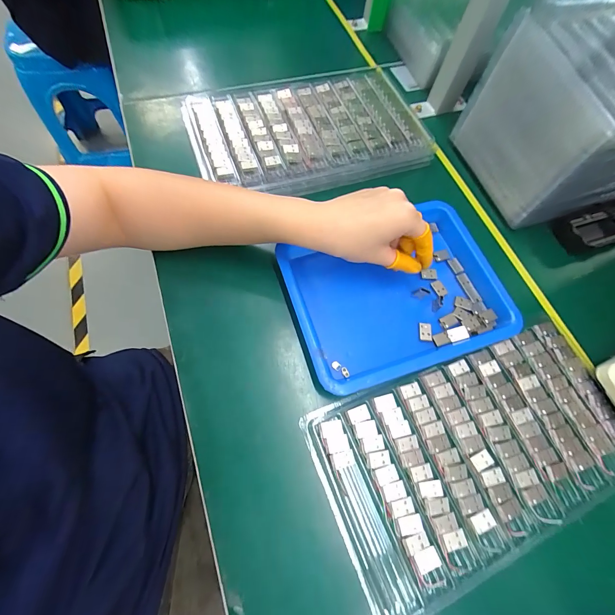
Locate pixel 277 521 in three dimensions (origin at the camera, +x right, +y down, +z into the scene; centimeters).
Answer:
(-2.4, 17.2, 24.5)

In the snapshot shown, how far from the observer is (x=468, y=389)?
0.952 feet

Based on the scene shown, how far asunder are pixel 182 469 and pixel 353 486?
220mm

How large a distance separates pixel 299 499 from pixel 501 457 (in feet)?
0.594

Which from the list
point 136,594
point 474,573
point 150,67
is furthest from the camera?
point 150,67

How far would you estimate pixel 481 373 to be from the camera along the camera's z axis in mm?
297

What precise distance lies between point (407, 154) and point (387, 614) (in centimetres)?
46.2

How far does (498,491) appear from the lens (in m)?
0.257

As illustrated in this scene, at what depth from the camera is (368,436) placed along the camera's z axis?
0.876 ft

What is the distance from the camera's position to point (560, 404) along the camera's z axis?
291 mm

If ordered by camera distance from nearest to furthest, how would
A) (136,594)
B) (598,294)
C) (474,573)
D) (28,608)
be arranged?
(28,608), (474,573), (136,594), (598,294)

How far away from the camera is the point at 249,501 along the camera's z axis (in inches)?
9.81

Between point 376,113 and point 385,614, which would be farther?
point 376,113

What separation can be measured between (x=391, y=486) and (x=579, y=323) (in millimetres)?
318

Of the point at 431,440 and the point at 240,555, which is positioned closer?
the point at 240,555

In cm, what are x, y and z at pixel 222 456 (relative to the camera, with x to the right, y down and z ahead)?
(-7.3, 12.7, 26.0)

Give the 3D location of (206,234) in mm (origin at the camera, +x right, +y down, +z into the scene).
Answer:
(-99, -71, 298)

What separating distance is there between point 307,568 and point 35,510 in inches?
7.99

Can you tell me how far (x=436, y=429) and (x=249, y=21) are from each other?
779 mm

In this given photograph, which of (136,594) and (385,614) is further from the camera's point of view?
(136,594)

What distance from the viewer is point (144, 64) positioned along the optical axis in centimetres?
65.8

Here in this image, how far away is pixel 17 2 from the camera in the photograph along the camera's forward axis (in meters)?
0.783

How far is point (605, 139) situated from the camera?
26.9cm
